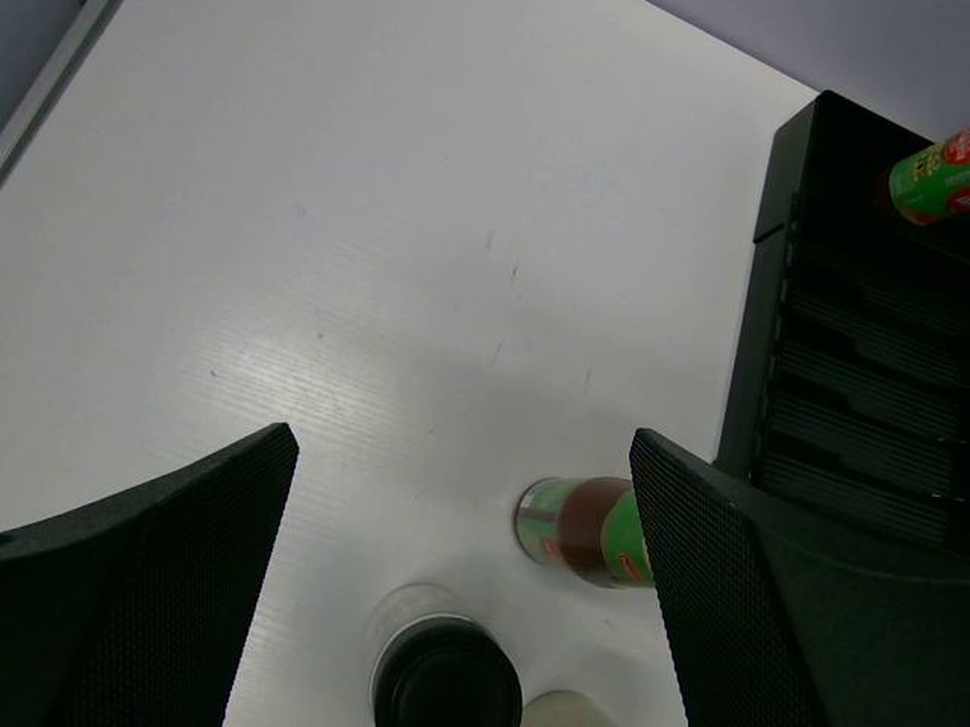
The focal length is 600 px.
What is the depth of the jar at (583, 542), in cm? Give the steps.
True size ≈ 4.5 cm
Opposite edges: (583, 479), (583, 577)
Size in pixels = 577 - 479 = 98 px
Distance = focal length * true size / size in pixels = 600 * 4.5 / 98 = 27.6 cm
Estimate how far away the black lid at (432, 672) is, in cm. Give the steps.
True size ≈ 5.7 cm
Opposite edges: (378, 672), (516, 672)
Size in pixels = 516 - 378 = 138 px
Distance = focal length * true size / size in pixels = 600 * 5.7 / 138 = 24.8 cm
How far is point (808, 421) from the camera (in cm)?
39.6
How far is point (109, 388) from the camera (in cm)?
33.0
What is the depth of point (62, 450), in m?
0.320
